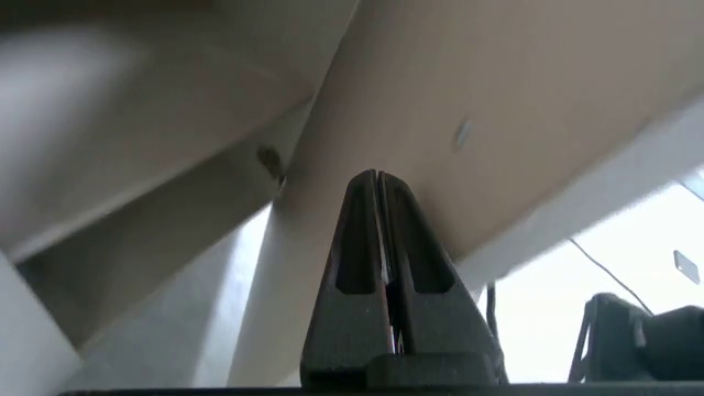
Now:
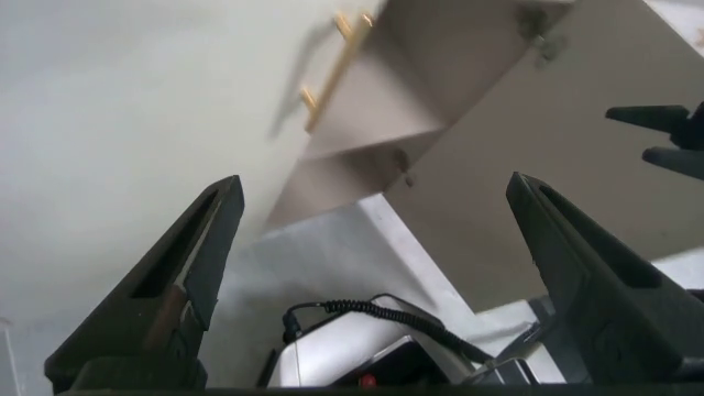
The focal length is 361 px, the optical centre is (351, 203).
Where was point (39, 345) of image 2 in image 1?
out of view
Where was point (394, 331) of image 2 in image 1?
out of view
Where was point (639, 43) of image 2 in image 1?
out of view
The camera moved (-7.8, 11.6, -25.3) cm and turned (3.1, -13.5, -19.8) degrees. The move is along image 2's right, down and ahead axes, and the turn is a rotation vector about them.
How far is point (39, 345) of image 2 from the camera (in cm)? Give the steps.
Match in image 1: out of view, so can't triangulate
Depth by eye ≈ 60.6 cm
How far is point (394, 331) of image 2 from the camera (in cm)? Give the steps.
Match in image 1: out of view, so can't triangulate
Depth by eye ≈ 66.8 cm
